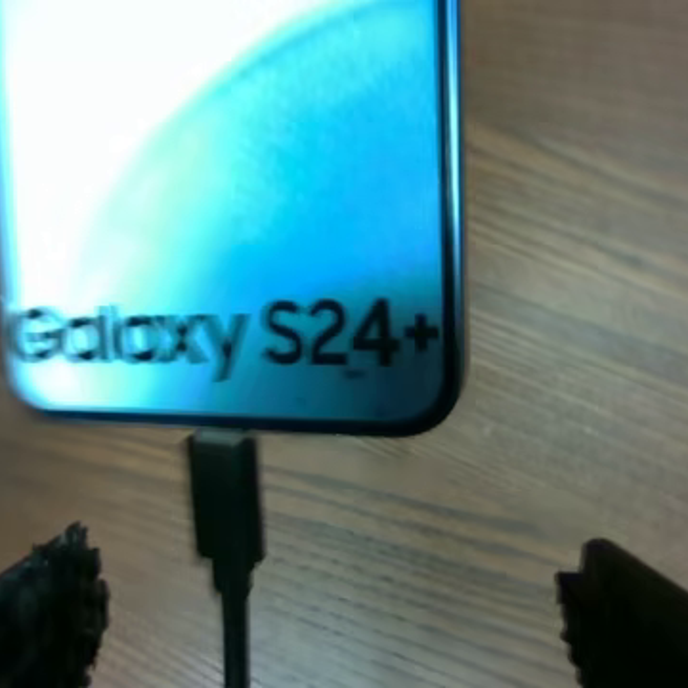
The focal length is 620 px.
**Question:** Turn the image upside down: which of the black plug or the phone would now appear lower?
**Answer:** the phone

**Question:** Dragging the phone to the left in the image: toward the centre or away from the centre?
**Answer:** away from the centre

